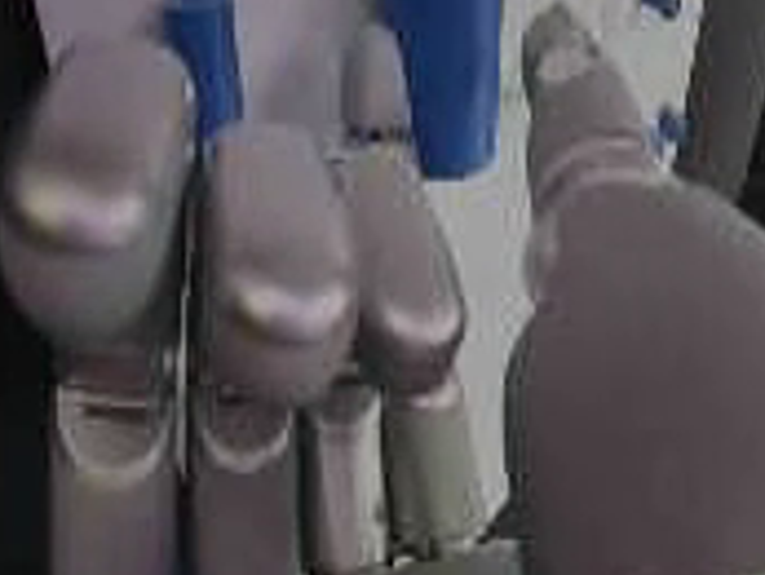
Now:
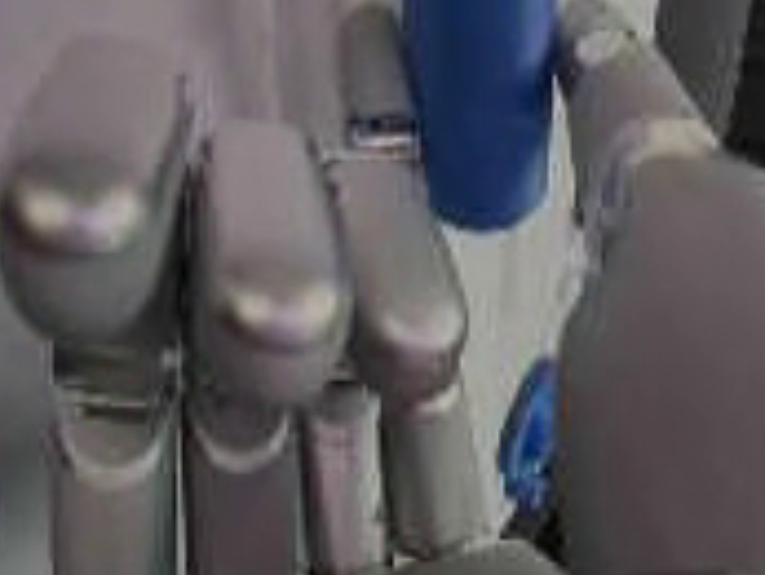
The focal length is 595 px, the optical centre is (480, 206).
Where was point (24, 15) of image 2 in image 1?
out of view
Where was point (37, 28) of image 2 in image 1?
out of view
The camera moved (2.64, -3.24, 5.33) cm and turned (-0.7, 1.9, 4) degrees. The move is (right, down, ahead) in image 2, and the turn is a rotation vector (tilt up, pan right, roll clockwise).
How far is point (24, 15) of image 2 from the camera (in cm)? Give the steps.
In image 1: out of view, so can't triangulate
Estimated depth ≈ 7.6 cm
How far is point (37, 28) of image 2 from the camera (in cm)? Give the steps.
In image 1: out of view, so can't triangulate
Estimated depth ≈ 7.9 cm
